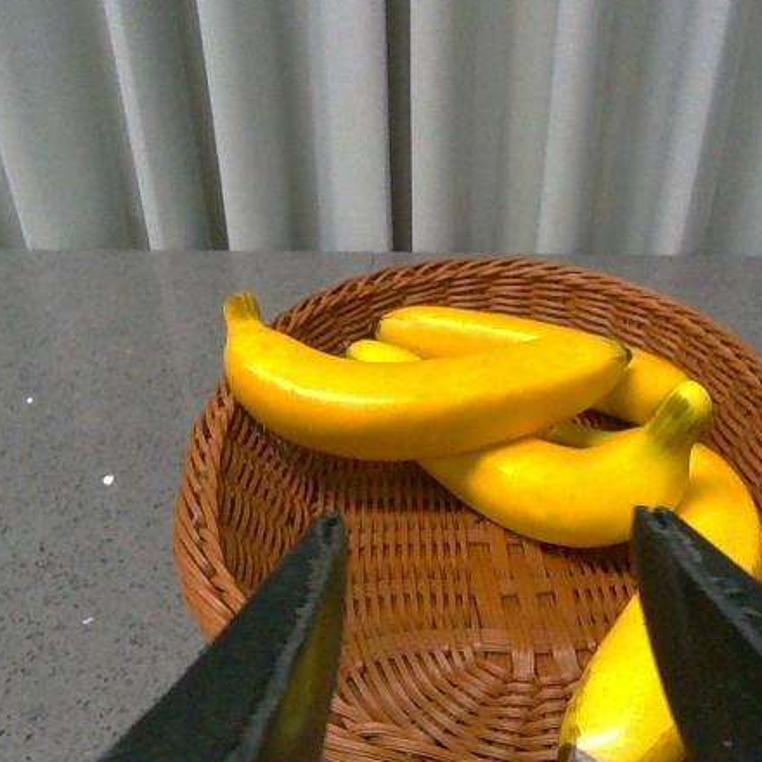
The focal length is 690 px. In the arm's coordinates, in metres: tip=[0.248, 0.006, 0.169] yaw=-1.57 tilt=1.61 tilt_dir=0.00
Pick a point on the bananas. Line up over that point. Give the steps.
Bananas: at (418, 393)
Spot straight below the gripper: below the image
Gap right in the image ≈ -0.006 m
Gap up in the image ≈ 0.171 m
Image right, in the arm's axes = (cos(yaw), sin(yaw)) = (cos(-1.57), sin(-1.57)) = (0.001, -1.000)
Image up, in the arm's axes = (-sin(yaw), cos(yaw)) = (1.000, 0.001)
Move = gap right * image right + gap up * image up = -0.006 * (0.001, -1.000) + 0.171 * (1.000, 0.001) = (0.171, 0.006) m
New position = tip + move = (0.248, 0.006) + (0.171, 0.006) = (0.419, 0.012) m
Distance to move = sqrt(0.171^2 + 0.006^2) = 0.171 m
Lined up already (within 0.02 m)? 0.171 >= 0.02, so no
